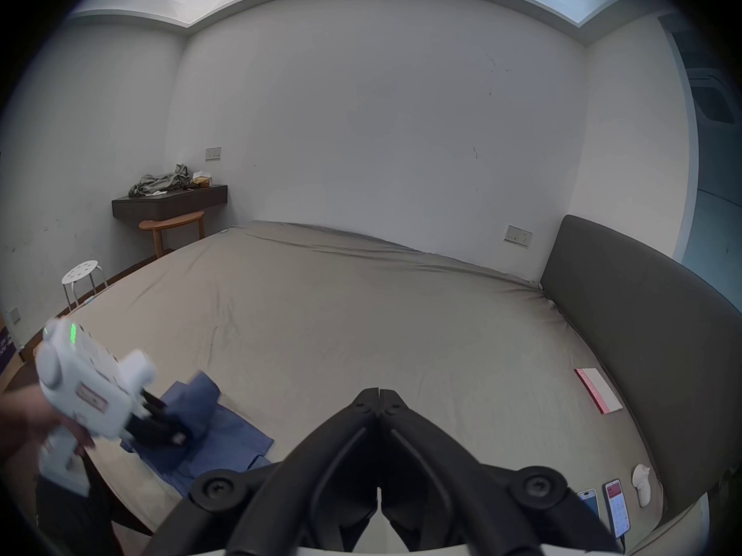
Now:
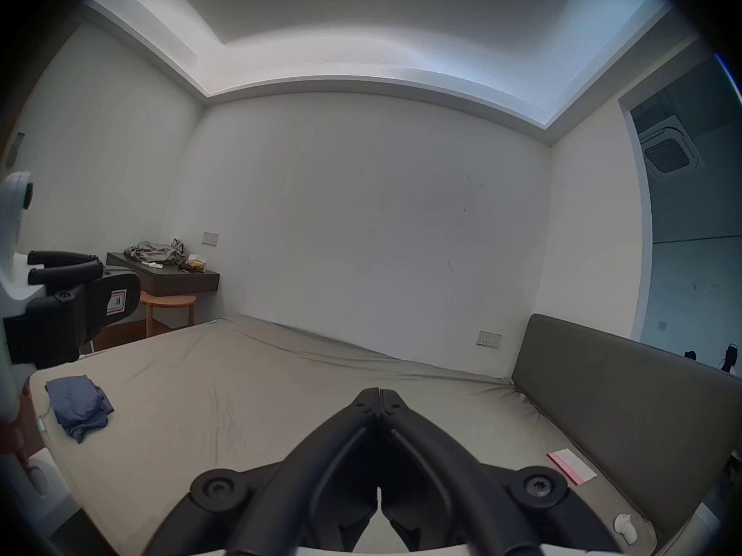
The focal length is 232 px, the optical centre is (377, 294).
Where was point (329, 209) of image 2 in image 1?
[335, 98]
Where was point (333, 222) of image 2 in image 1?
[341, 110]
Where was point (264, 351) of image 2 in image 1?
[275, 248]
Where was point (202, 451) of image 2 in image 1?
[197, 353]
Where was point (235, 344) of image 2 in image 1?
[244, 246]
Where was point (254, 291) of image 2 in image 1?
[264, 194]
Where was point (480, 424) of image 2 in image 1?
[505, 324]
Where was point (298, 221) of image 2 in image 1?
[303, 115]
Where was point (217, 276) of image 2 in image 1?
[225, 187]
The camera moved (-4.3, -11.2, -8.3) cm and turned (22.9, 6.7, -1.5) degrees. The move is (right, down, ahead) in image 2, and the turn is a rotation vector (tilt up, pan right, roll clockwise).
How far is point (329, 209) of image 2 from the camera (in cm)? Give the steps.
Same point in image 1: (335, 98)
Lens distortion: too large to triangulate
Depth by eye: about 144.7 cm
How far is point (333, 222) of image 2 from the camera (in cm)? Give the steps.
Same point in image 1: (341, 110)
Lens distortion: too large to triangulate
Depth by eye: about 145.0 cm
